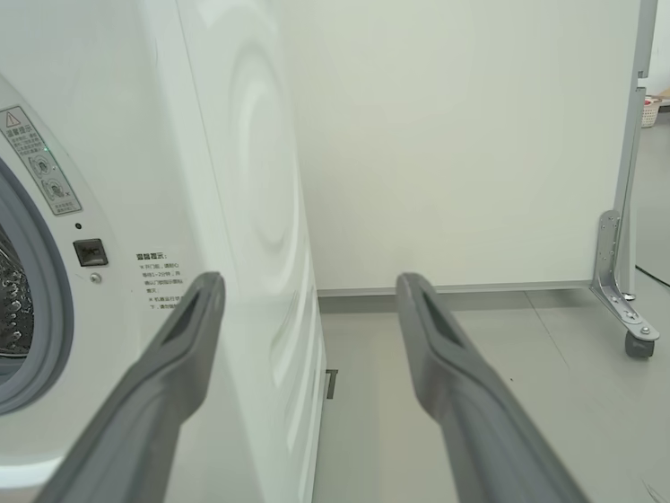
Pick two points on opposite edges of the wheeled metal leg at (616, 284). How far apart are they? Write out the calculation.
Actual size ~ 26.2 cm
Endpoints: (598, 228), (639, 357)
Size in pixels = sqrt((639 - 598)**2 + (357 - 228)**2) = 135 px
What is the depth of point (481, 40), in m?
0.753
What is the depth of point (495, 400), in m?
0.074
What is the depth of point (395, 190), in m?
0.892
